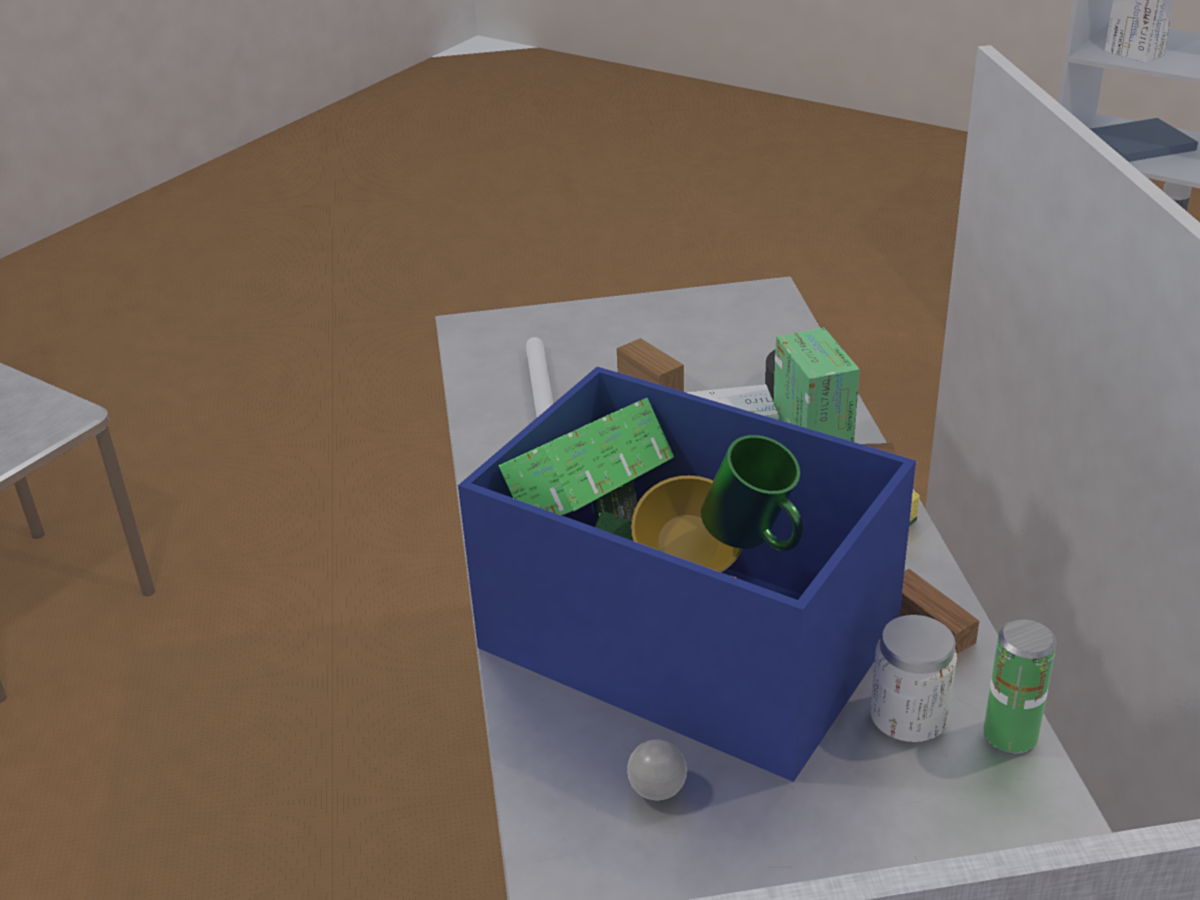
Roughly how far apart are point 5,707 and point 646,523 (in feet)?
6.032

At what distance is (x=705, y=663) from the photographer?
134.5cm

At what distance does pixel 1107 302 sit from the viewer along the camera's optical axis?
5.767 ft

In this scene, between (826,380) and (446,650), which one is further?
(446,650)

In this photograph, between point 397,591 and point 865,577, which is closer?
point 865,577

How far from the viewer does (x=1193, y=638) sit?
1649mm

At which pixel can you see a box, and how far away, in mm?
[589,460], 1443 mm

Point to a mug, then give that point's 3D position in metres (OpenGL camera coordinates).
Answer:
(747, 505), at (0.143, -0.054, -1.368)

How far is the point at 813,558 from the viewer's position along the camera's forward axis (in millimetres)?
1546

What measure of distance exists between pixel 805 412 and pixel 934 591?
0.278 metres

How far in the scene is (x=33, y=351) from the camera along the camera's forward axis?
3.939 m

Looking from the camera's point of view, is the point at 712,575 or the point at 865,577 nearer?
the point at 712,575

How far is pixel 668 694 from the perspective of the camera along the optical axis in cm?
140.0

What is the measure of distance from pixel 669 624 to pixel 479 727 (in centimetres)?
141.6

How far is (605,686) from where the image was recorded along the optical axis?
1.449 meters

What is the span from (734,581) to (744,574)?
0.347 m

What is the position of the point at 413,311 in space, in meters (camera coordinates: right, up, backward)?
(-0.534, 0.396, -4.039)

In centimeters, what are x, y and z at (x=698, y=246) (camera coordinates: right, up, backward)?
(30.0, 62.0, -430.2)

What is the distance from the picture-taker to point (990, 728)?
138.0 cm
